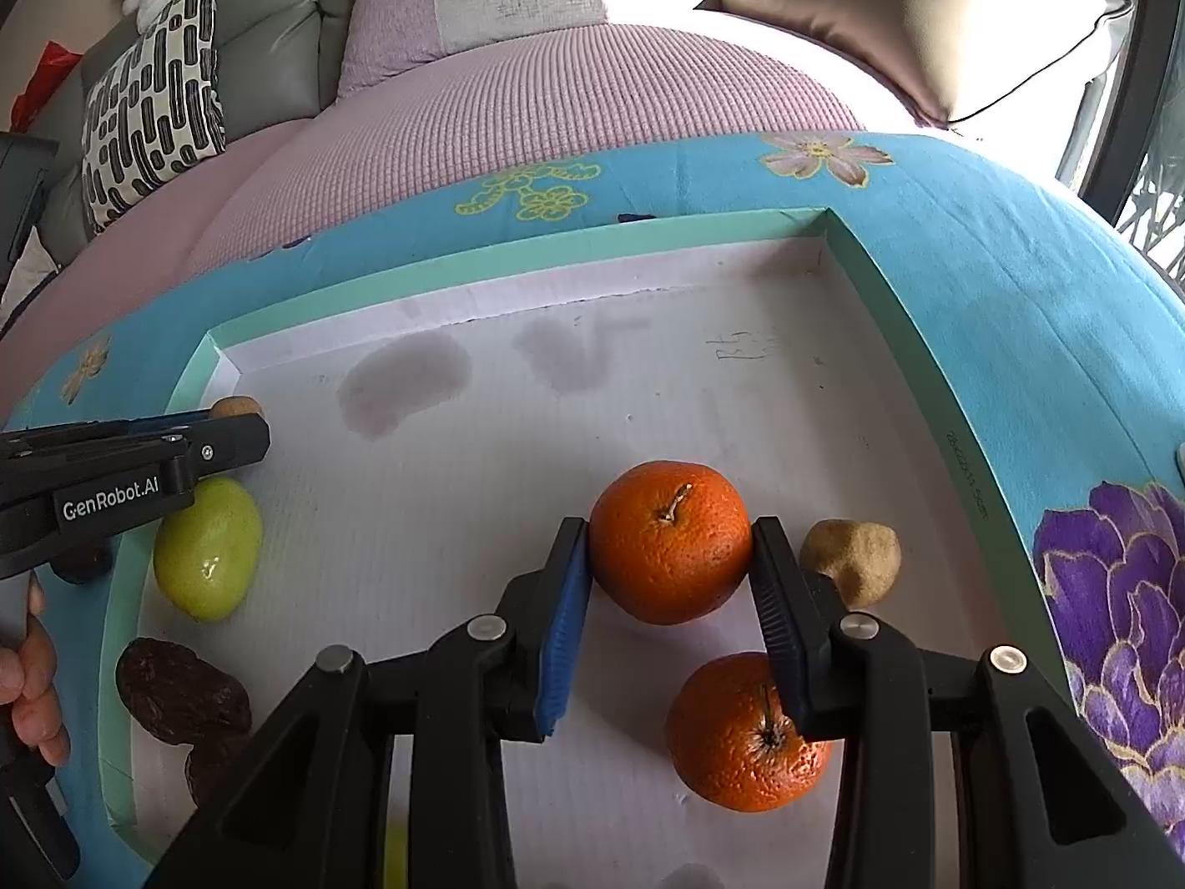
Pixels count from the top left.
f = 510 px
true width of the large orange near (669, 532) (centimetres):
3.6
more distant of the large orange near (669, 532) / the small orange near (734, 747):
large orange
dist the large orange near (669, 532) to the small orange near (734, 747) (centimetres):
4.7
